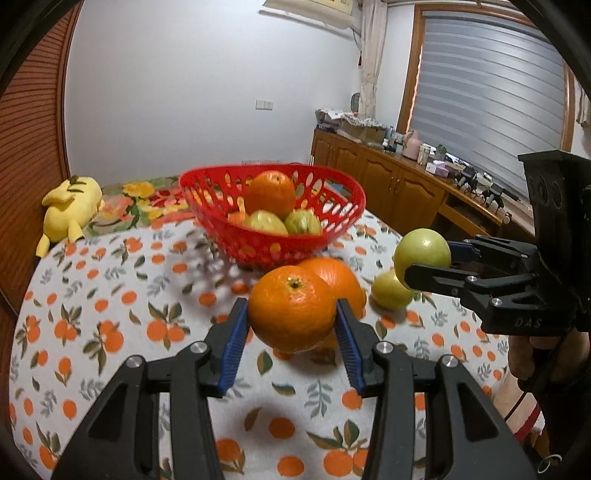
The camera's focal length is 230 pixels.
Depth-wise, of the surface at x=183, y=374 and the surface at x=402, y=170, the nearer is the surface at x=183, y=374.
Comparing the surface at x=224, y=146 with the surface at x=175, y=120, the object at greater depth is the surface at x=224, y=146.
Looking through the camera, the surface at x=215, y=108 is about one hundred sixty-seven centimetres away.
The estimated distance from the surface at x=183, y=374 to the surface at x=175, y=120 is two hundred twelve centimetres.
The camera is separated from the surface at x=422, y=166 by one hundred forty-five centimetres.
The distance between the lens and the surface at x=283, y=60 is one hundred sixty-two centimetres.
